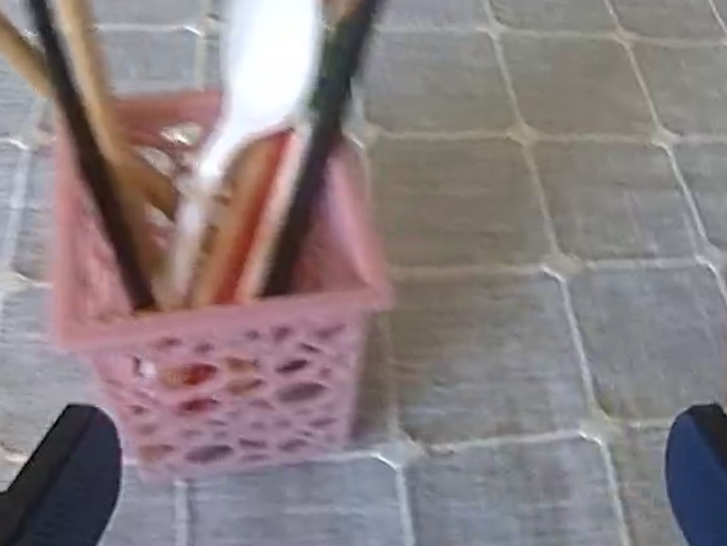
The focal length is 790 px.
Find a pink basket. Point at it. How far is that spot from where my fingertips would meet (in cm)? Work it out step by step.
Where the fingertips would meet: pixel (388, 414), depth ~ 13.1 cm
Pink basket: pixel (220, 388), depth ~ 19.5 cm
Forward = object depth - fingertip depth = 19.5 - 13.1 = 6.4 cm
Right of the fingertips ~ -4.3 cm
Down from the fingertips ~ 1.1 cm
Straight-line distance = sqrt(forward**2 + right**2 + down**2) = sqrt(6.4**2 + (-4.3)**2 + 1.1**2) = 7.8 cm
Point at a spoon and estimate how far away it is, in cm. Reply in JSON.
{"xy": [278, 4], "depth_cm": 18.2}
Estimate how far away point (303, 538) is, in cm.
23.1
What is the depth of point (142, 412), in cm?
19.7
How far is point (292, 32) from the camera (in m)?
0.182
